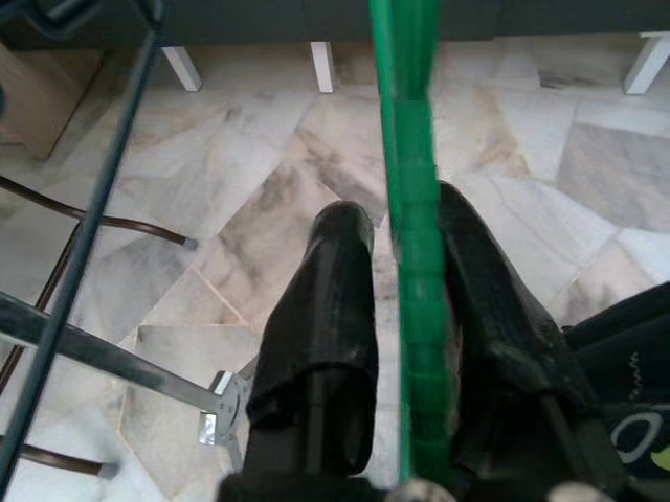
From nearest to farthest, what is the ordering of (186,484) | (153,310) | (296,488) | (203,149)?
1. (296,488)
2. (186,484)
3. (153,310)
4. (203,149)

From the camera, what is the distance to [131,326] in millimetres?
891

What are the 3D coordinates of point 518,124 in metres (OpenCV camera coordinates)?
(0.442, -0.301, 1.004)

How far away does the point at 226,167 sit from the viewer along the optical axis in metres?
1.047

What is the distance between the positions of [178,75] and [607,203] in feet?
3.590

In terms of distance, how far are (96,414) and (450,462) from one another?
93.6 cm

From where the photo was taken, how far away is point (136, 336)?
2.887 ft

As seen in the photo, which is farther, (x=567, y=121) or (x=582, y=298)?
(x=567, y=121)

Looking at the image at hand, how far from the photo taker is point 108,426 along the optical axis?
80.4 centimetres

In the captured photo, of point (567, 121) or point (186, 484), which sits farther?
point (567, 121)

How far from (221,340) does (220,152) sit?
49.1cm

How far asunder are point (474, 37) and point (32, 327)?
0.876 meters

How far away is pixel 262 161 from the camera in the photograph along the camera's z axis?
1042mm

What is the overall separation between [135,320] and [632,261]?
1020mm

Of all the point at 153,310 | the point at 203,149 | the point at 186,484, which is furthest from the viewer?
the point at 203,149

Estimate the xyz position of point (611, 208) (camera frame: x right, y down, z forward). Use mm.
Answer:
(581, -87, 876)

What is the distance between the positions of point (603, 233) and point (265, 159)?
769mm

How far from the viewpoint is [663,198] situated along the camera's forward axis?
87.2 centimetres

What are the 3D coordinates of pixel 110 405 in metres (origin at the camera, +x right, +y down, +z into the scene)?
(-0.439, 0.304, 0.822)

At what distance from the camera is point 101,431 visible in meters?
0.802

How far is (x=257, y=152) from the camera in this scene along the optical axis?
1058 mm

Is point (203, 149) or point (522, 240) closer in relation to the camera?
point (522, 240)

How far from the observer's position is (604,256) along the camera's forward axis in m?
0.830
